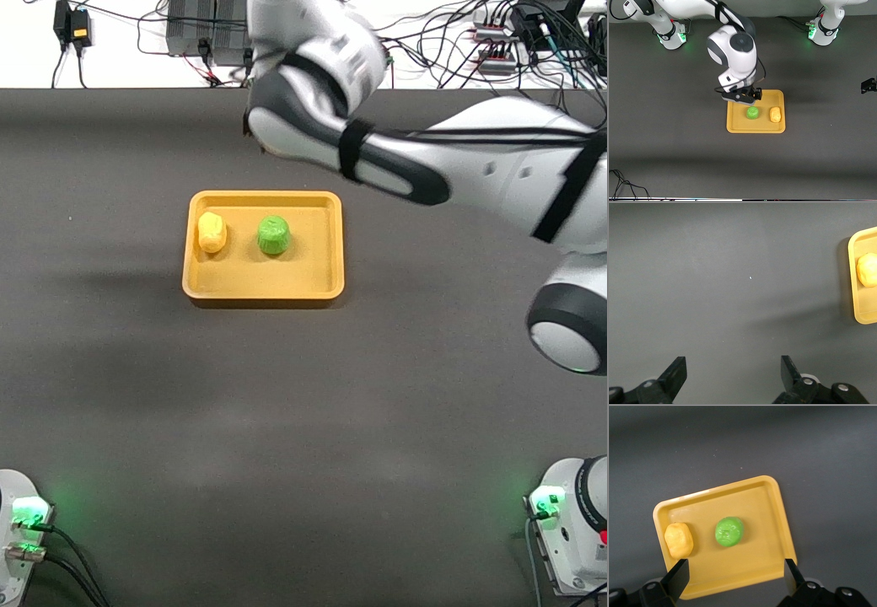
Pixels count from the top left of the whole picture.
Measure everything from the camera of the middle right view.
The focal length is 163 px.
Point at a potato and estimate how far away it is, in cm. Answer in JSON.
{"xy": [867, 270], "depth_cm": 42.4}
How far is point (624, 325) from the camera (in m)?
0.519
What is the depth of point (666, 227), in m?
0.451
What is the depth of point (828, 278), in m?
0.474
